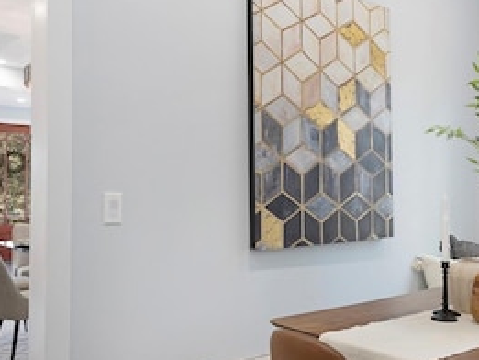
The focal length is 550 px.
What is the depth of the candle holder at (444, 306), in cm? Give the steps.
Edges: (449, 260), (438, 321)
Actual span ≈ 21.4 cm
Span in pixels = sqrt((449 - 438)^2 + (321 - 260)^2) = 62 px
Distance = focal length * actual span / span in pixels = 550 * 21.4 / 62 = 189.8 cm
